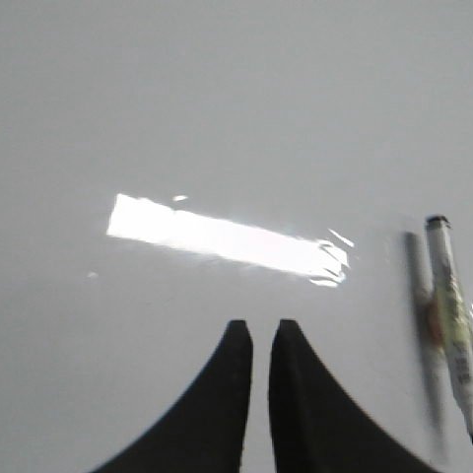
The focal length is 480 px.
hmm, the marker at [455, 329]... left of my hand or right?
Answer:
right
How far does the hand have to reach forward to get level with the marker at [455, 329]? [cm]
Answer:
about 14.4 cm
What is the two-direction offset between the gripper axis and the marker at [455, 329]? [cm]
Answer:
right 11.3 cm, then down 8.9 cm
